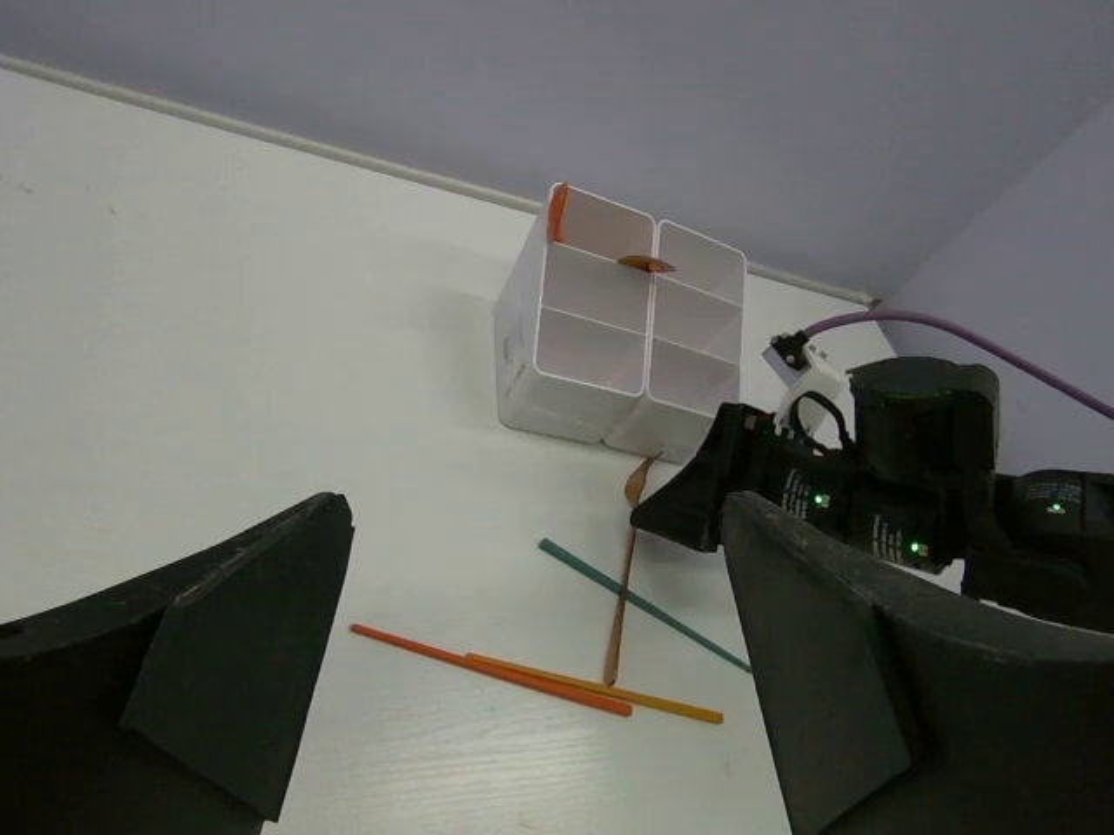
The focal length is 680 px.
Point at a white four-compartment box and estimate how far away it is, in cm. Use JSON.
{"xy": [617, 355], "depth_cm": 53.5}
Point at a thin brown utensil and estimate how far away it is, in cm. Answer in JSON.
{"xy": [636, 482], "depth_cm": 56.7}
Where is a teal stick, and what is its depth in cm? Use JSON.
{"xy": [547, 547], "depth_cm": 48.9}
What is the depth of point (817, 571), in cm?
9.8
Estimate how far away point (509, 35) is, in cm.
61.4
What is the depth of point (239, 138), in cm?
60.0
